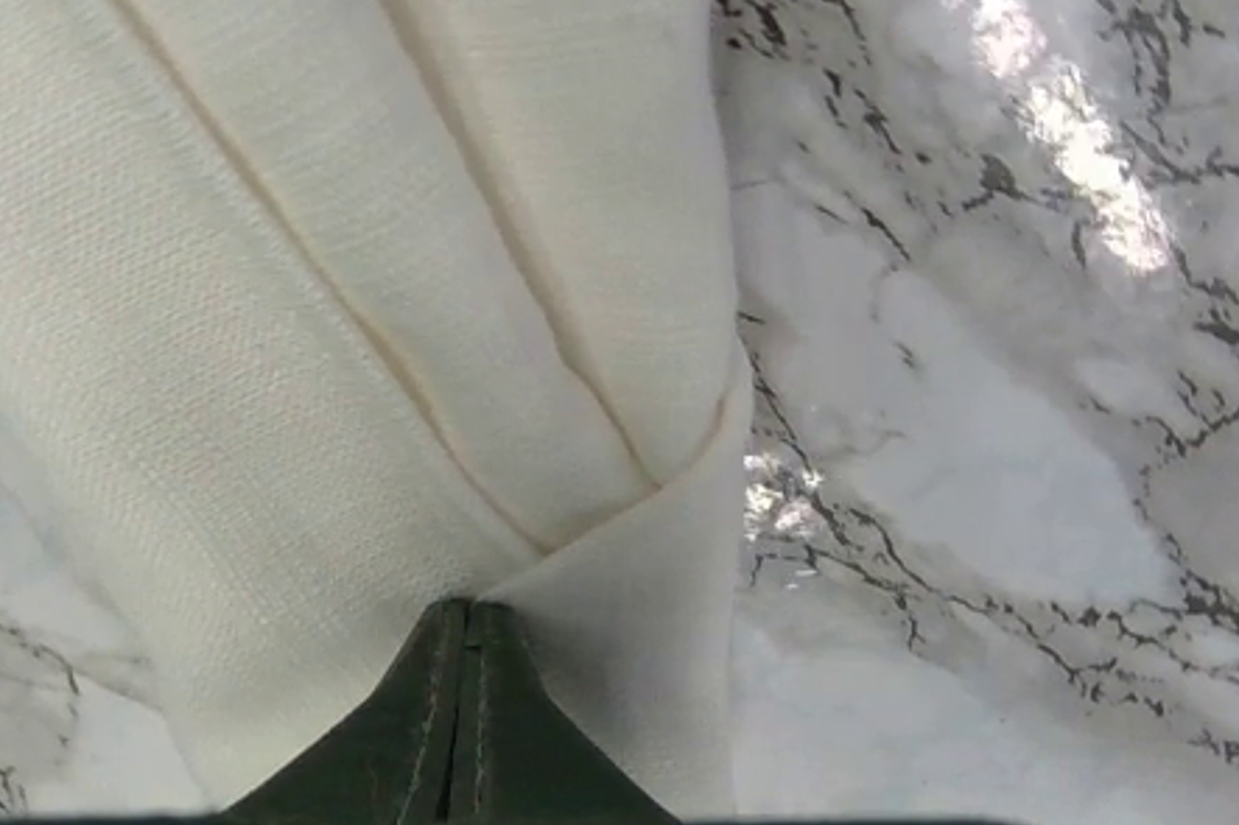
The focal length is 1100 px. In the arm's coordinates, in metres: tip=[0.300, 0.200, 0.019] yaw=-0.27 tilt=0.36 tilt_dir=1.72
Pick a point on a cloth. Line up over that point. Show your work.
Cloth: at (281, 135)
Spot straight below the gripper: (482, 592)
Gap right in the picture ≈ -0.016 m
Gap up in the picture ≈ 0.067 m
Picture right, in the arm's axes = (cos(yaw), sin(yaw)) = (cos(-0.27), sin(-0.27)) = (0.964, -0.267)
Picture up, in the arm's axes = (-sin(yaw), cos(yaw)) = (0.267, 0.964)
Move = gap right × picture right + gap up × picture up = -0.016 × (0.964, -0.267) + 0.067 × (0.267, 0.964) = (0.002, 0.069) m
Target = tip + move = (0.300, 0.200) + (0.002, 0.069) = (0.302, 0.269) m
Distance to move = √(0.002² + 0.069²) = 0.069 m
Lined up to begin with (within 0.02 m)? 0.069 ≥ 0.02, so no
